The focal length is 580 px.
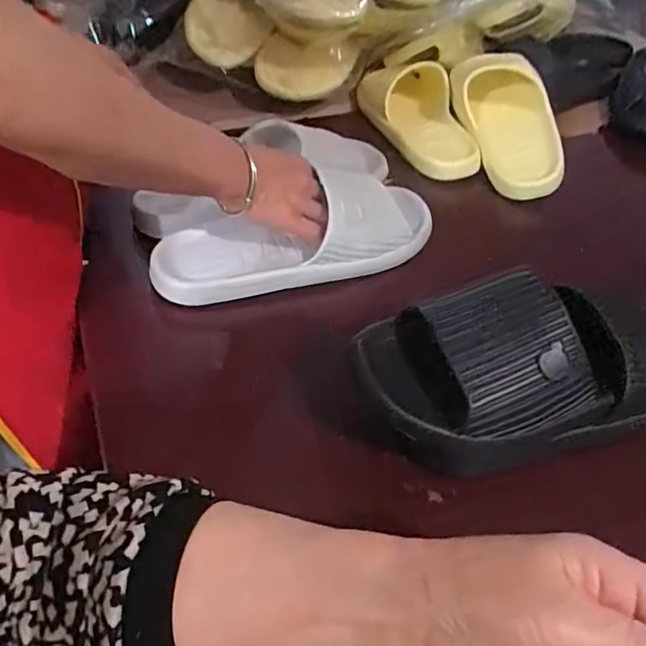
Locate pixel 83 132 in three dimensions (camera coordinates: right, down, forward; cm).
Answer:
(-13.0, -10.4, 31.5)

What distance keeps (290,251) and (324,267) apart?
39 mm

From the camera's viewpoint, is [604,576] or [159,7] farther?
[159,7]

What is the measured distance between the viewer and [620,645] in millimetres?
216

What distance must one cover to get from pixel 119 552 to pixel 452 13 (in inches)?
28.09

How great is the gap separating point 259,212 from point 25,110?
21.0 centimetres

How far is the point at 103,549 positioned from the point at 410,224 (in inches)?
15.44

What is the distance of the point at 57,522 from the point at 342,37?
62.4 centimetres

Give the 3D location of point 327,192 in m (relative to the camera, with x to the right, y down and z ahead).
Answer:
(0.004, -0.118, 0.524)

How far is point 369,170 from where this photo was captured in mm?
609

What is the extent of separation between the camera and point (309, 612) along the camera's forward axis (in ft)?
0.86

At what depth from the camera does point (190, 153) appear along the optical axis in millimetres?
369

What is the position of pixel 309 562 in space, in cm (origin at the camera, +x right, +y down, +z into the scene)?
(-0.6, 11.2, 27.0)

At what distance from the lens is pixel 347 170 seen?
573 mm

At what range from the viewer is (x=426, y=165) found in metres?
0.65

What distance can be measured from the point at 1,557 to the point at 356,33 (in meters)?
0.68

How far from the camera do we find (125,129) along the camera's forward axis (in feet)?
1.07

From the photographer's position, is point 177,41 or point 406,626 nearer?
point 406,626

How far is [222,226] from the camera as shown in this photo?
0.54m

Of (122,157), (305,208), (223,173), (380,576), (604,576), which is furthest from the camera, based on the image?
(305,208)

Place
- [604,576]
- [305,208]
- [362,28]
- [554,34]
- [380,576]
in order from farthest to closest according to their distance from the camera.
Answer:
[554,34] > [362,28] > [305,208] > [380,576] > [604,576]

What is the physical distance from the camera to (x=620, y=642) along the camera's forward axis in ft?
0.71

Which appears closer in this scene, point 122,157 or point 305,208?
point 122,157
